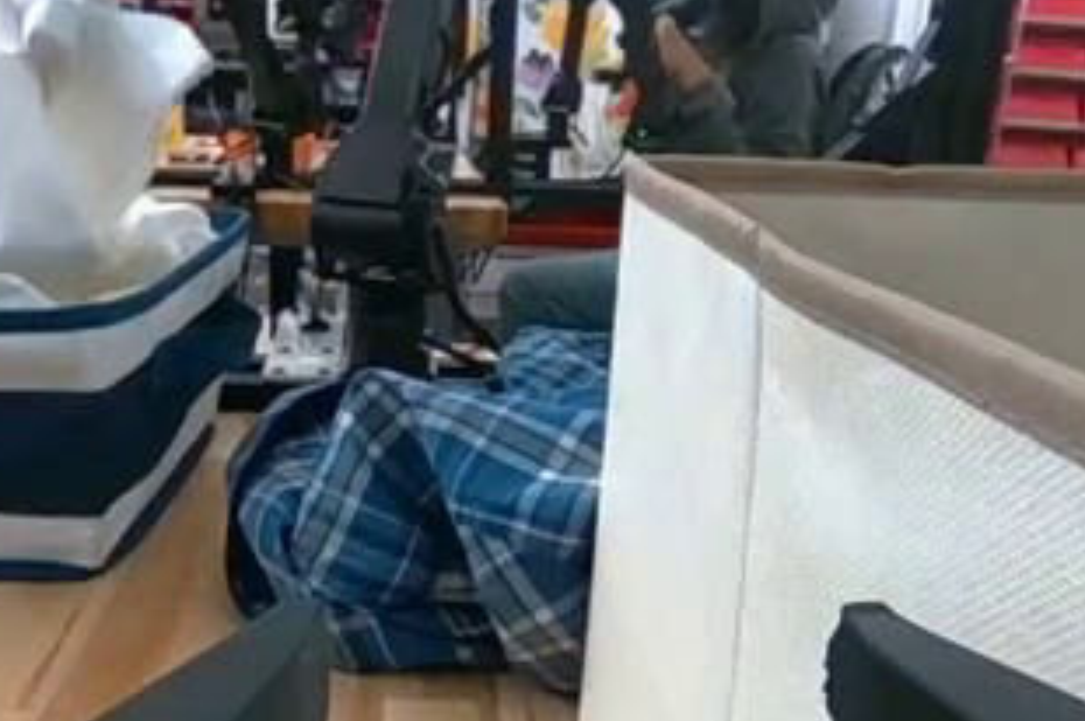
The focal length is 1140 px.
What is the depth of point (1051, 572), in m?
0.14
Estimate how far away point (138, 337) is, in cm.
49.1
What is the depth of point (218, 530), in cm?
57.3
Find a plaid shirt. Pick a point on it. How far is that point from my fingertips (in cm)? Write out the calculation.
Where the fingertips would meet: pixel (594, 663), depth ≈ 11.0 cm
Plaid shirt: pixel (414, 484), depth ≈ 43.7 cm
Forward = object depth - fingertip depth = 43.7 - 11.0 = 32.7 cm
Right of the fingertips ≈ -3.9 cm
Down from the fingertips ≈ -1.2 cm
Distance = √(forward² + right² + down²) = √(32.7² + (-3.9)² + (-1.2)²) = 33.0 cm
